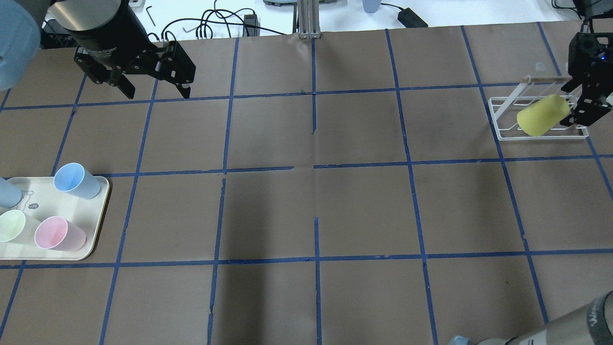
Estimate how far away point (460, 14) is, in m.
1.183
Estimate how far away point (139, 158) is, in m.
0.924
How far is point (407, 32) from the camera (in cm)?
105.6
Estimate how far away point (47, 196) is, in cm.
88.9
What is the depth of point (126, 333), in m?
0.742
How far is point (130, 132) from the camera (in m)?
0.960
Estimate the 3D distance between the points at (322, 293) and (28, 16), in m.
0.676
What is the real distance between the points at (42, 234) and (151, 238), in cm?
23.8
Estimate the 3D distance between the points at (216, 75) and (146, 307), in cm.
67.0
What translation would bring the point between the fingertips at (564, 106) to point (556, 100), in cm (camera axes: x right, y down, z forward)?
0.2, -1.9, 2.5
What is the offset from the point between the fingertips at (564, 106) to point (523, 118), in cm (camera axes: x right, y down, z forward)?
-5.1, 1.7, 5.9
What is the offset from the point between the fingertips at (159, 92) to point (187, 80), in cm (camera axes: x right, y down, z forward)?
6.5, -0.4, -5.4
